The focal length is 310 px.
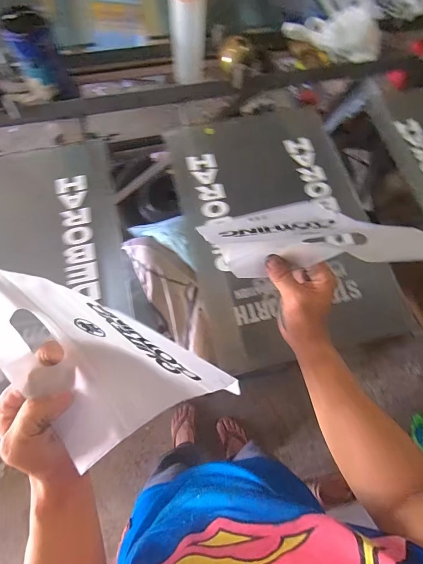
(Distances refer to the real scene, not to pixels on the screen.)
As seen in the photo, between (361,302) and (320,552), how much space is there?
4.669ft

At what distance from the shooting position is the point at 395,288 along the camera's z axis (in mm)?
1430

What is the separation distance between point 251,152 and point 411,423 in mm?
1329

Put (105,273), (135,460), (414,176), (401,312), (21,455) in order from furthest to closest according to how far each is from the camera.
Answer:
(401,312) > (135,460) > (414,176) > (105,273) > (21,455)

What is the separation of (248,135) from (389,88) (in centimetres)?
39.9

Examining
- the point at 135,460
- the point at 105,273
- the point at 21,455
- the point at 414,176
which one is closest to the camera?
the point at 21,455

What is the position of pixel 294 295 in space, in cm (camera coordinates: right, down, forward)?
(8.7, 1.4, 32.9)

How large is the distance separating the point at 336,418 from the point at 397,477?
84 mm

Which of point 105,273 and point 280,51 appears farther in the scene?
point 280,51

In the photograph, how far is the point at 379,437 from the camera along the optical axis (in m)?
0.360

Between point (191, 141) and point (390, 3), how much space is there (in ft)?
2.455

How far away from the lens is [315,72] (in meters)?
0.854

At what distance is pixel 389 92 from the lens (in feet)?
2.689

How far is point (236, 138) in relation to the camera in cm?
79.7

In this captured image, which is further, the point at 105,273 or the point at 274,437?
the point at 274,437

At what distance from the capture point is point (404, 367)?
1449 mm

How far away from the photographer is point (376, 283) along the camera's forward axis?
1496 millimetres

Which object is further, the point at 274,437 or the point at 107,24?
the point at 274,437

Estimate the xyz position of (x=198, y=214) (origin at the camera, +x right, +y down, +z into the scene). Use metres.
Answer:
(-0.028, -0.150, 0.692)

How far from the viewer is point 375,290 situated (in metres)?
1.512

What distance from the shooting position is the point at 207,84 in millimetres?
791

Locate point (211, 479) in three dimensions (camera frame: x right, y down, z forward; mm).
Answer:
(0, 367, 584)

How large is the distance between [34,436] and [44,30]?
2.743 ft
